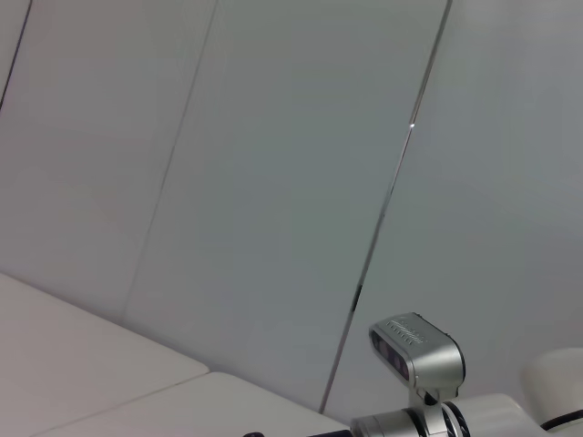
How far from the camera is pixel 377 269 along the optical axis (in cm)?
81.7

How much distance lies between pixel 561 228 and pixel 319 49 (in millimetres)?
441

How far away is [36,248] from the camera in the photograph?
102.2 cm

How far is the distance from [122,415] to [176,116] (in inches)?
20.26

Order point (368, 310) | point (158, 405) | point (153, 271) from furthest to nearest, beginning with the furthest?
point (153, 271) → point (368, 310) → point (158, 405)

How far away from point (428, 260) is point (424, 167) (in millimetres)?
136

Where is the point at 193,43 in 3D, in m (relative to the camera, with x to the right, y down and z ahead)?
(-0.156, -0.305, 0.952)

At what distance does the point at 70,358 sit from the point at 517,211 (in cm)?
63.2

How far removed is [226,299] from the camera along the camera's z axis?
89.2 centimetres

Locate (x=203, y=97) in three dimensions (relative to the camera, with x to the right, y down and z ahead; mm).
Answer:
(-138, -210, 937)

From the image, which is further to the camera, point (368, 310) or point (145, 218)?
point (145, 218)

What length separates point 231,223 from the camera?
90.1 cm

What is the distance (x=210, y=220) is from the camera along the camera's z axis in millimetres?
914

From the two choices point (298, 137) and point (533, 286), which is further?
point (298, 137)

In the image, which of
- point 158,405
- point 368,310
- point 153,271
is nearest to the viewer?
point 158,405

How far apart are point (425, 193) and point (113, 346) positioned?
20.31 inches

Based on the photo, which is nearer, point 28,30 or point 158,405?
point 158,405

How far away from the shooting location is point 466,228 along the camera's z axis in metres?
0.78

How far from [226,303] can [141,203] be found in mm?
234

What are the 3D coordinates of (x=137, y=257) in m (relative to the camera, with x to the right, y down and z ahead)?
(-0.254, 0.060, 0.953)

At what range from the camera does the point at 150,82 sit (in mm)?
974

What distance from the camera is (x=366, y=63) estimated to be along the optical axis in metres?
0.85

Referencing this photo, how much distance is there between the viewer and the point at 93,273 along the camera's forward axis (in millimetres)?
979
